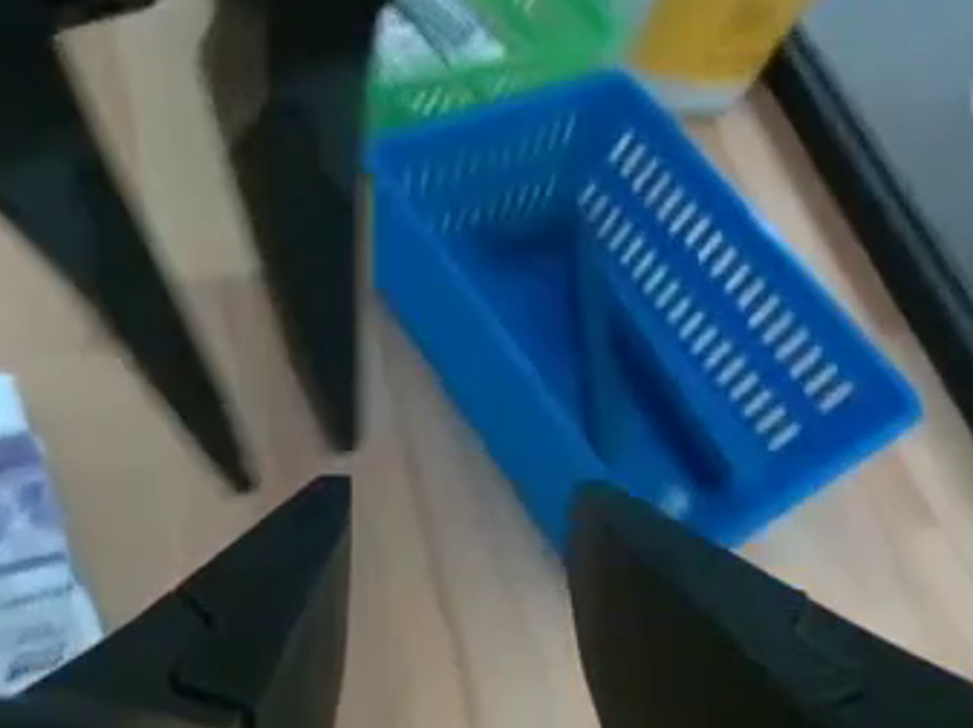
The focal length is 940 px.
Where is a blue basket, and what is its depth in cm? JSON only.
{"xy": [555, 192], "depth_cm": 34.7}
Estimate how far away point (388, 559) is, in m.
0.271
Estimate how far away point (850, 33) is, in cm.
204.4
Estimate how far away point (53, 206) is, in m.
0.118
